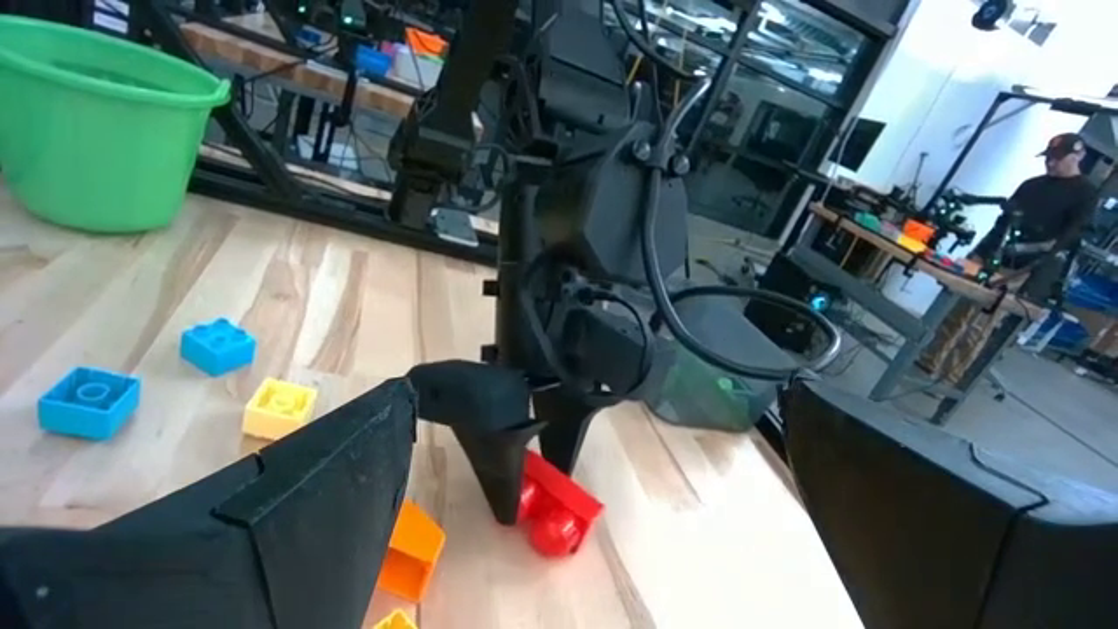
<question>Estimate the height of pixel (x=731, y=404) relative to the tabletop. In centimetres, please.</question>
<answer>Approximately 3.2 centimeters</answer>
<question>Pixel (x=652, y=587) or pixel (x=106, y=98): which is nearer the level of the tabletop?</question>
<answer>Pixel (x=652, y=587)</answer>
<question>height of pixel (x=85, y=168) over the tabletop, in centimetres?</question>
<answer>Approximately 6.5 centimeters</answer>
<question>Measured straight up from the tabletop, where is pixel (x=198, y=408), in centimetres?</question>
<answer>Approximately 0.0 centimeters</answer>
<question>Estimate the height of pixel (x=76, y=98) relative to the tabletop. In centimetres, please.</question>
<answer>Approximately 11.6 centimeters</answer>
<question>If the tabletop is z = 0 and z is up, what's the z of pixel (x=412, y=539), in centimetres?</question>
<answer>Approximately 3.1 centimeters</answer>
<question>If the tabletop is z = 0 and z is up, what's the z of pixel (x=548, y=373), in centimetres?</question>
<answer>Approximately 9.8 centimeters</answer>
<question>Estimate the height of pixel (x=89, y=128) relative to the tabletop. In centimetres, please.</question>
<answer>Approximately 9.6 centimeters</answer>
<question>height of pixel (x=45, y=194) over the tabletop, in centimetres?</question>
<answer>Approximately 3.3 centimeters</answer>
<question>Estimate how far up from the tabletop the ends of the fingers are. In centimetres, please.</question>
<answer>Approximately 20.8 centimeters</answer>
